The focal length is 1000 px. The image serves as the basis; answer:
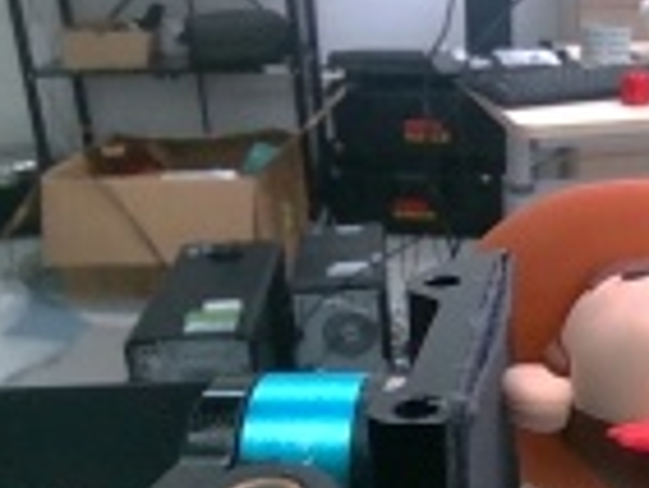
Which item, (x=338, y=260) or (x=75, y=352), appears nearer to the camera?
(x=338, y=260)

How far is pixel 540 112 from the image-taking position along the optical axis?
1.286m

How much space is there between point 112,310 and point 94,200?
25.6cm

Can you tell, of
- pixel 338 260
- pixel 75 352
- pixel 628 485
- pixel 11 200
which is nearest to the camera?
pixel 628 485

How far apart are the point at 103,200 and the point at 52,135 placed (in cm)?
79.0

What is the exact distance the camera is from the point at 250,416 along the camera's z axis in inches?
3.46

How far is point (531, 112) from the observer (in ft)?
4.226

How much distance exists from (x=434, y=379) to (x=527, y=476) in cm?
3.2

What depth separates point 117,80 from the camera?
3.155 meters

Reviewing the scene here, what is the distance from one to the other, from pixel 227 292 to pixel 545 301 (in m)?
1.456

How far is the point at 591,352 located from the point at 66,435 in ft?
0.397

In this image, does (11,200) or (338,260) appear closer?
(338,260)

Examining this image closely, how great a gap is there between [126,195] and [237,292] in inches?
36.19

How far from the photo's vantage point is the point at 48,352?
2.296 meters

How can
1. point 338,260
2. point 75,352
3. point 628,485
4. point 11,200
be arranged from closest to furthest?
point 628,485 < point 338,260 < point 75,352 < point 11,200

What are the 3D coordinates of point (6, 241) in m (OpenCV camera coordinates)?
(-0.828, 0.000, 3.021)

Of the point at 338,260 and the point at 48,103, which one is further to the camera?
the point at 48,103

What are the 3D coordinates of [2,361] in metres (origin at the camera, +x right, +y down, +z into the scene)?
(-0.635, 0.245, 2.267)

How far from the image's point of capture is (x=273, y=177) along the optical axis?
8.139 ft

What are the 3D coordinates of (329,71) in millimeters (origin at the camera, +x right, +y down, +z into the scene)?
(25, -460, 2784)

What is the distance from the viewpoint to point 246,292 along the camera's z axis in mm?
1554

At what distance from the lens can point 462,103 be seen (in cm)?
264.9

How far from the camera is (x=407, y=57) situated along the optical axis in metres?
2.722
